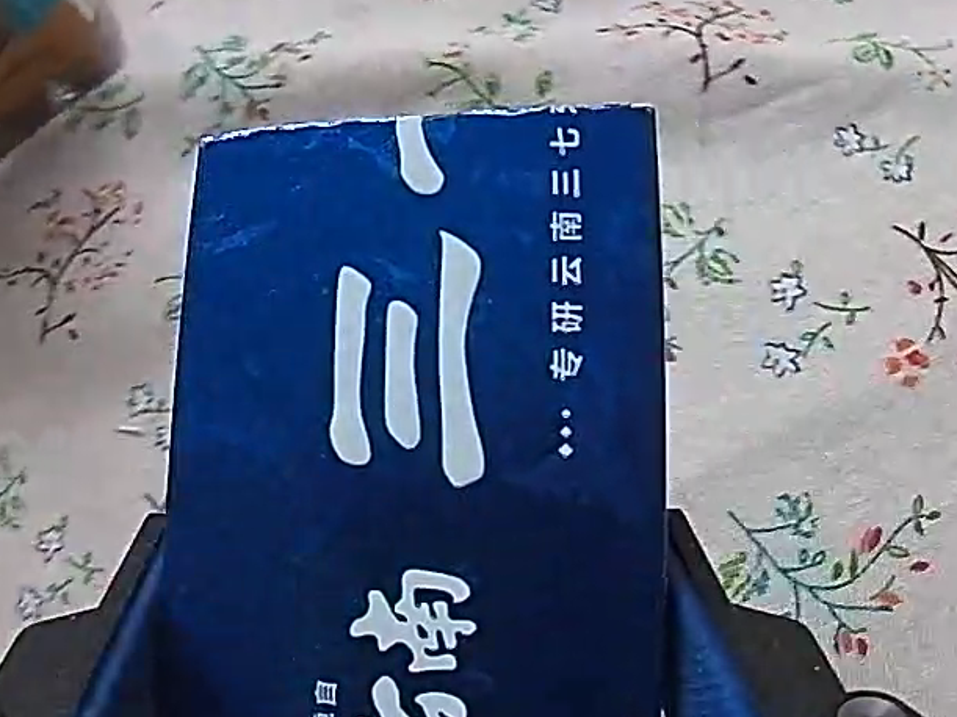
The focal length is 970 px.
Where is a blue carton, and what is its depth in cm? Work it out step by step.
Position in the image: (415, 451)
Edge pixels: (165, 543), (666, 558)
Apparent size = √((666 − 165)² + (558 − 543)²) = 501 px
Physical size ≈ 5.6 cm
Distance from the camera = focal length × physical size / apparent size = 970 × 5.6 / 501 = 10.8 cm
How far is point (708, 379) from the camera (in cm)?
21.4
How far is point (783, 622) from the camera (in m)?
0.093
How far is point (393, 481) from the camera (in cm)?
10.4
